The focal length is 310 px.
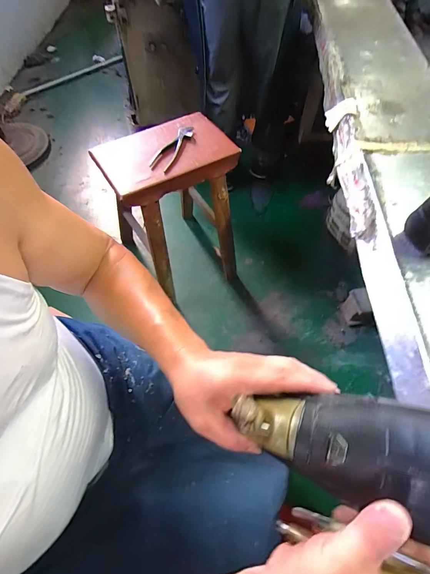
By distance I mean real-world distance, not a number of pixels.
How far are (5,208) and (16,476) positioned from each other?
0.245 meters

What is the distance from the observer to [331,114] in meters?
0.650

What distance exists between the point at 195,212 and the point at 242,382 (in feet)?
3.757

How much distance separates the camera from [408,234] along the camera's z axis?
1.488ft

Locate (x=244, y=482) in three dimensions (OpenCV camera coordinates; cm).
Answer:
(4.7, 31.0, 48.7)

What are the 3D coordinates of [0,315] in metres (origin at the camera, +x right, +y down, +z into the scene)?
(-0.174, 0.023, 0.249)

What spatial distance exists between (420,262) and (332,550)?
38.9 cm

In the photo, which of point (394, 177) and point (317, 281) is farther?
point (317, 281)

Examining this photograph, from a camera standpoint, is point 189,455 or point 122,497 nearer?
point 122,497

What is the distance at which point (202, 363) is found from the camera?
307mm

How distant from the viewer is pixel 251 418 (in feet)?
0.782

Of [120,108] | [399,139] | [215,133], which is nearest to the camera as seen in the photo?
[399,139]

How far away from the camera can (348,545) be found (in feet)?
0.668

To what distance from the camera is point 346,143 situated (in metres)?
0.598

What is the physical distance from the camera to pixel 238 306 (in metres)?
1.222

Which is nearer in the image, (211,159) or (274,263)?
(211,159)

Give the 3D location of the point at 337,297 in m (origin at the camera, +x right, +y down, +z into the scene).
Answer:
(0.449, 0.039, 1.122)

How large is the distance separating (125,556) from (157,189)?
28.50 inches

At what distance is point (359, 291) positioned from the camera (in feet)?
3.466

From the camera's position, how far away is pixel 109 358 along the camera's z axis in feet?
1.614

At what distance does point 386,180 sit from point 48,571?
742 mm

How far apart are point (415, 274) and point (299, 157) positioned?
4.278 feet

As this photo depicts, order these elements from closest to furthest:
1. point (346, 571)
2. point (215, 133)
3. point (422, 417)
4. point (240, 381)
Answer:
1. point (346, 571)
2. point (422, 417)
3. point (240, 381)
4. point (215, 133)
